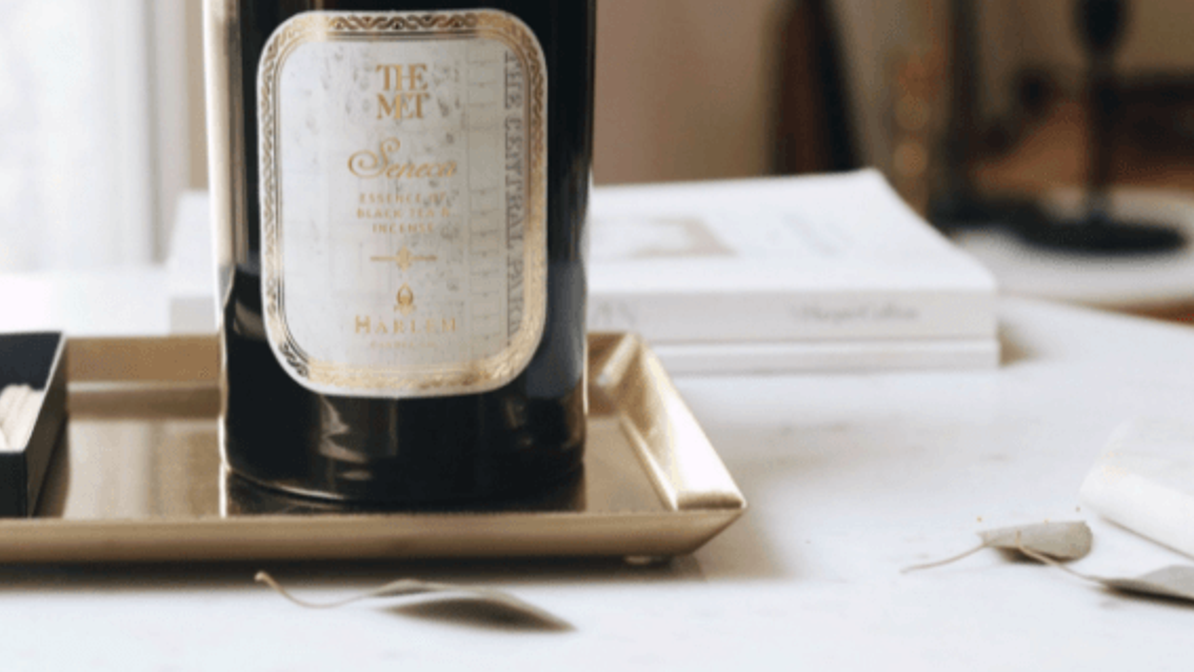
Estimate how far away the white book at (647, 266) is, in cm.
60.5
